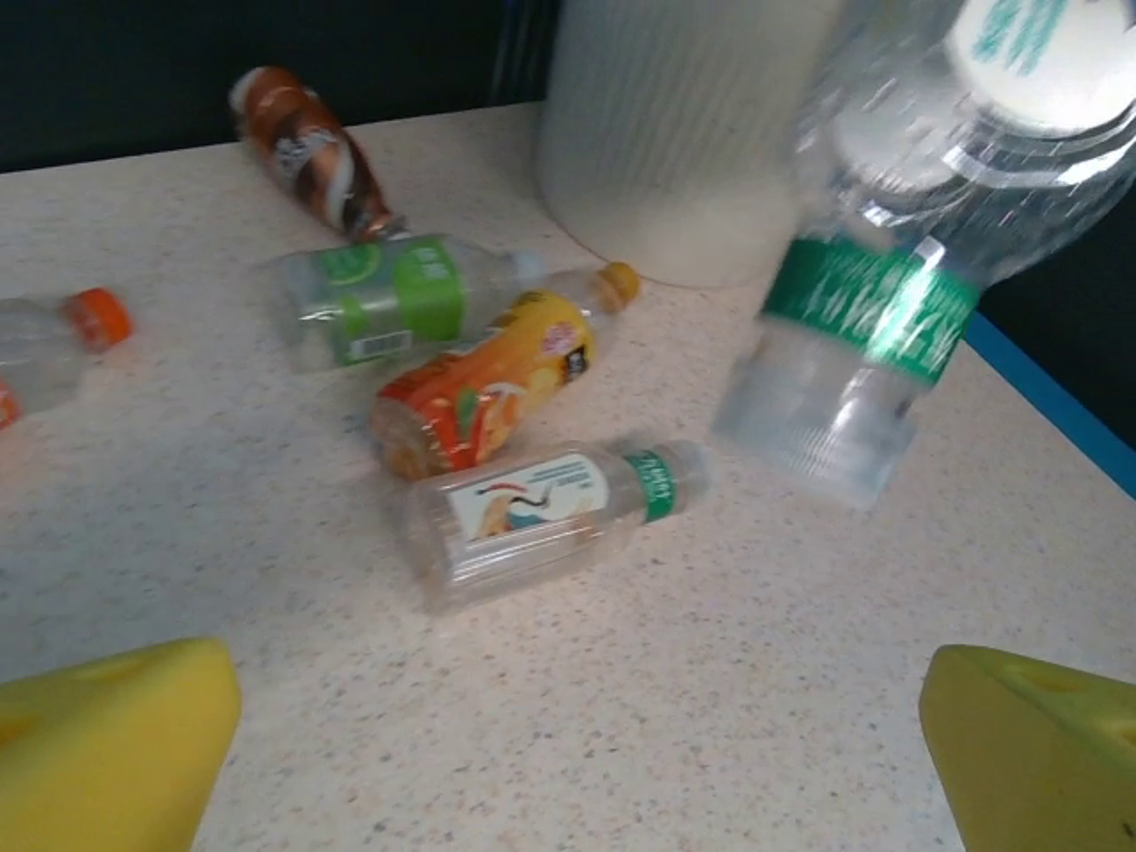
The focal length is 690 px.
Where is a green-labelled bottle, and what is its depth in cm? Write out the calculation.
Position in the image: (400, 299)
Edges: (394, 238), (412, 350)
Apparent span = √((412 − 394)² + (350 − 238)²) = 113 px
Physical span ≈ 6.5 cm
Distance = focal length × physical span / apparent span = 690 × 6.5 / 113 = 39.7 cm
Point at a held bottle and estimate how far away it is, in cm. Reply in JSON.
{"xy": [888, 267], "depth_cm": 12.8}
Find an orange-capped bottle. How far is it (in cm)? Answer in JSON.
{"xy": [54, 347], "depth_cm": 33.2}
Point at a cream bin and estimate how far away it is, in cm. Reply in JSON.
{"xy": [684, 144], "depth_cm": 43.3}
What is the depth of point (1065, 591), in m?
0.456
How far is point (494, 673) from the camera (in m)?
0.331
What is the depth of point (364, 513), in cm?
36.0
